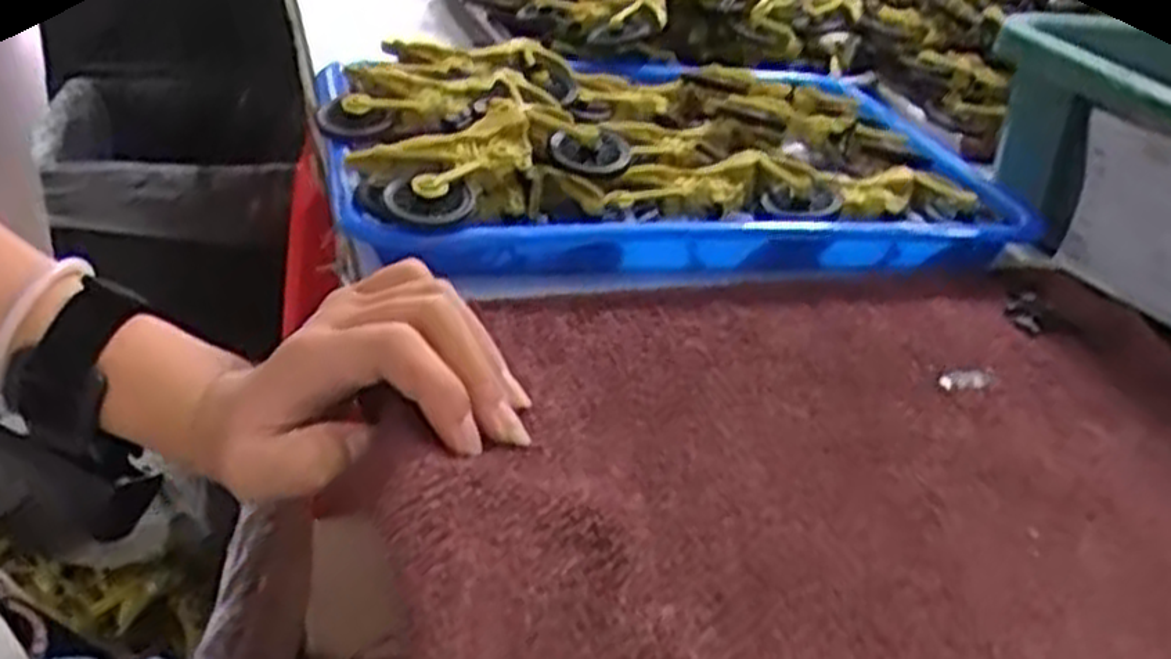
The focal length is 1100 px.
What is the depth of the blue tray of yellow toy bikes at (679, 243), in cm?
57.2
